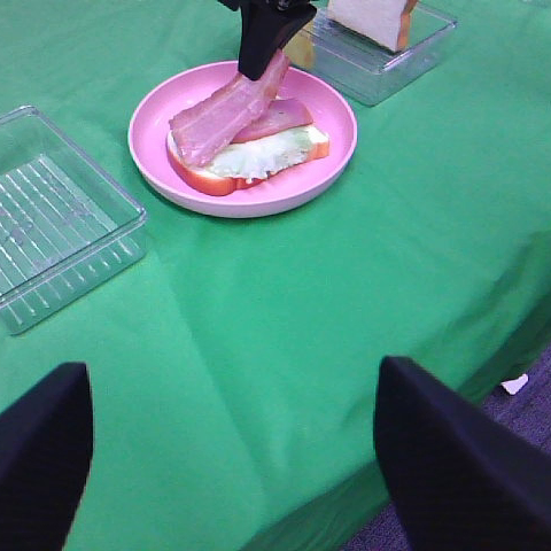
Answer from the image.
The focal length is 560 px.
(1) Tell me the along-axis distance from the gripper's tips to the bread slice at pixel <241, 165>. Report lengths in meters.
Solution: Approx. 0.389 m
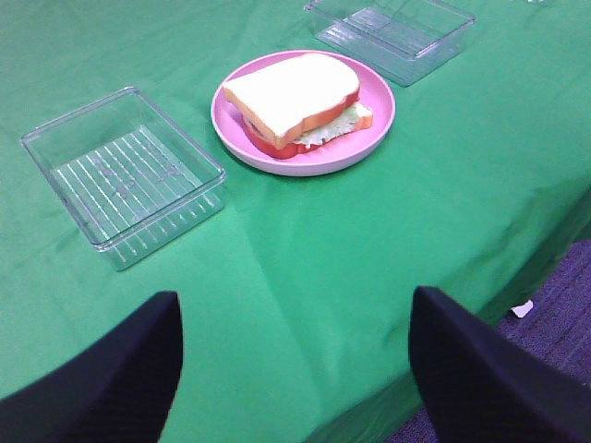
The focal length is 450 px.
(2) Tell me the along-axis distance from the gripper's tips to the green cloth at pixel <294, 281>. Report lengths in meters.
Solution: Approx. 0.253 m
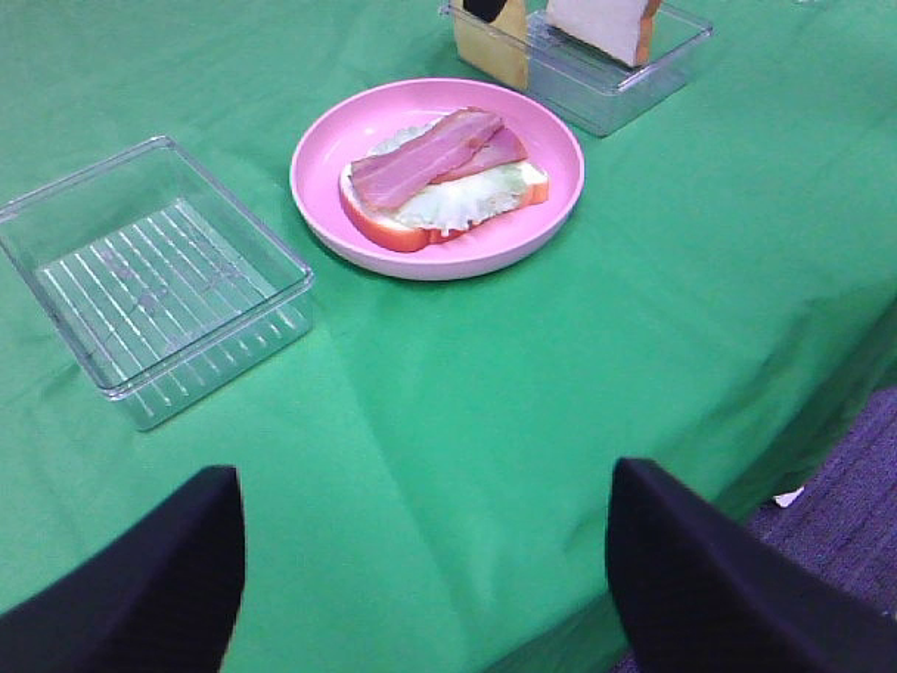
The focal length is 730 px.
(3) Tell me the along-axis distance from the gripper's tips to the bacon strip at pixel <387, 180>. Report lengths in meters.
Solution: Approx. 0.413 m
